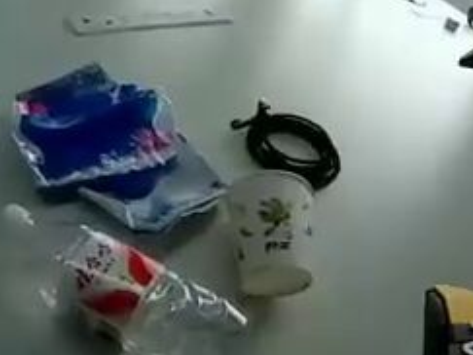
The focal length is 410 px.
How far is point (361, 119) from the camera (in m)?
0.547
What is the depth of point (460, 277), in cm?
34.0
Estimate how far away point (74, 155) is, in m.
0.334
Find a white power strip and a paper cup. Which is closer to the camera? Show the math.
White power strip: at (84, 24), depth: about 57.6 cm
Paper cup: at (267, 203), depth: about 29.3 cm
Compare the depths: 29.3 < 57.6
Closer to the camera: paper cup
